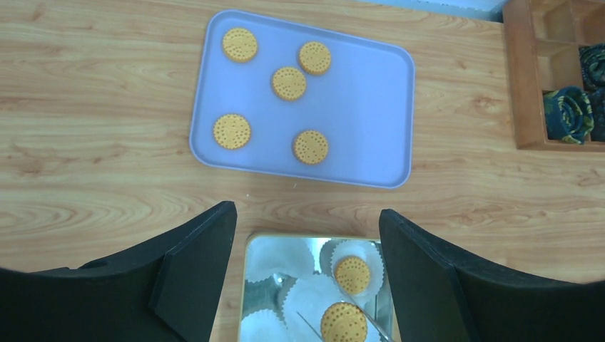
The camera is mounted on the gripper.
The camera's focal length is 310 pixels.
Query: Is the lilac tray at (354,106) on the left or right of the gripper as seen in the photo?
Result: Right.
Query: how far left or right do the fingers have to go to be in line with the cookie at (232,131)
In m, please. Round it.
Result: 0.10 meters to the left.
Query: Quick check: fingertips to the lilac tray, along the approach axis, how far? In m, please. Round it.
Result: ~0.29 meters.
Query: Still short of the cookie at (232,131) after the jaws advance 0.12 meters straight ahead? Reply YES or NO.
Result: YES.
